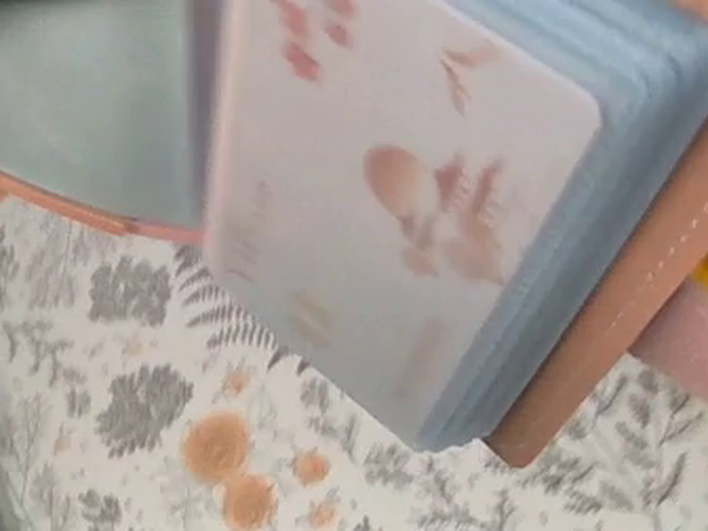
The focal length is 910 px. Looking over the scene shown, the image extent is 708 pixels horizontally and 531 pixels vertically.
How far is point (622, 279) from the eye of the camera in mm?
129

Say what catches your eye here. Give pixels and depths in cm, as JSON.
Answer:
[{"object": "whitish-pink card", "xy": [388, 186], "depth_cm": 12.8}]

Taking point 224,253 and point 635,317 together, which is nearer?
point 635,317

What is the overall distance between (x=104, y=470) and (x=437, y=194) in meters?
0.431

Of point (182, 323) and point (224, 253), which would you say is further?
point (182, 323)

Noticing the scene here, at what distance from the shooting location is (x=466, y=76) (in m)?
0.110

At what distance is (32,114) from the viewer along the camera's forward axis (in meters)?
0.168

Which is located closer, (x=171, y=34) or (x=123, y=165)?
(x=171, y=34)

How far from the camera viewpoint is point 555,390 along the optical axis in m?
0.149

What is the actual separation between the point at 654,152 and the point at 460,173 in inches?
0.91

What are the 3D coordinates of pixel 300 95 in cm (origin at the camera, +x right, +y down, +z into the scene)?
(-0.8, -2.4, 12.8)

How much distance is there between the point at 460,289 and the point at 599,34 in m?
0.044

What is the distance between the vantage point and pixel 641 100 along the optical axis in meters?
0.100

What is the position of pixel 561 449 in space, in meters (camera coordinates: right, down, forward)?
(0.097, 0.088, 0.448)

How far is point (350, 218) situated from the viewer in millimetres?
137

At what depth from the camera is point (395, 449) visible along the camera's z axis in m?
0.469

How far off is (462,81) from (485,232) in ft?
0.072

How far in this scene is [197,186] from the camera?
0.533ft
